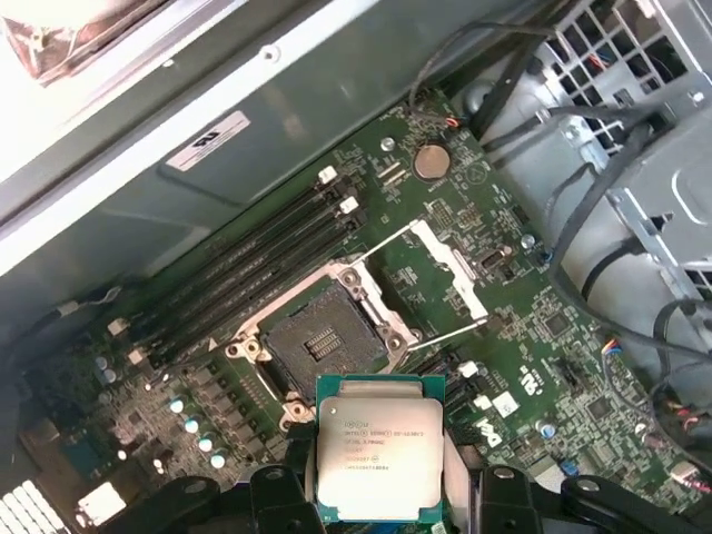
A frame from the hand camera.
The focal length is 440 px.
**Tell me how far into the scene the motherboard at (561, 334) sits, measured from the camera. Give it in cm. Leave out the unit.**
26.6

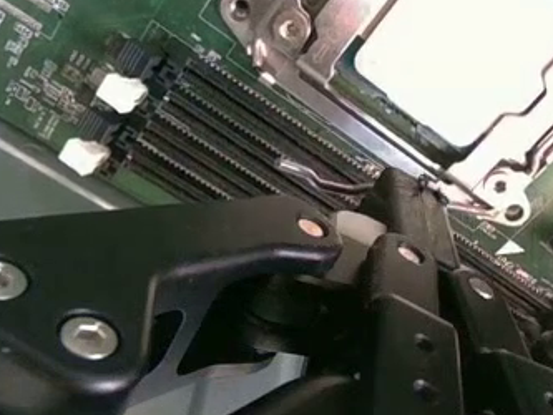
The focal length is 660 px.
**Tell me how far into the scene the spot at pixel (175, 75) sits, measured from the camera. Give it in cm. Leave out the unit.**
16.7

